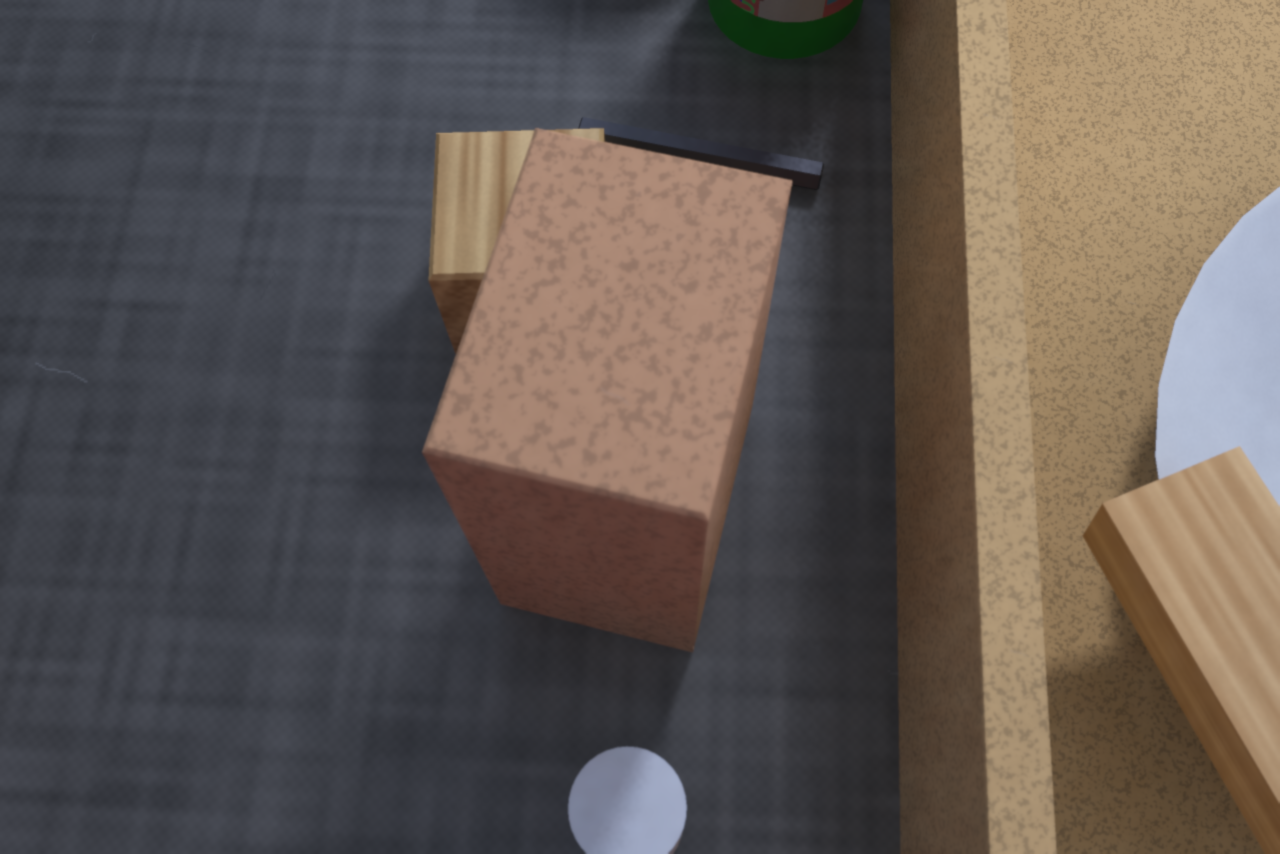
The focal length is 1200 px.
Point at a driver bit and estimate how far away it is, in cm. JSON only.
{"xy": [712, 153], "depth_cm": 31.6}
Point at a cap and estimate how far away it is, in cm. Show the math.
Location: (627, 804)
Edge pixels: (569, 800), (685, 800)
Size in the image = 685 - 569 = 116 px
Physical size ≈ 2.2 cm
Depth = focal length · physical size / size in the image = 1200 · 2.2 / 116 = 22.8 cm
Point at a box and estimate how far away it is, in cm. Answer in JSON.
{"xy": [610, 383], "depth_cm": 19.0}
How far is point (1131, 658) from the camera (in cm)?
26.8
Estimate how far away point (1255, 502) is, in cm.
23.3
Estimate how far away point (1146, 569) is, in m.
0.231
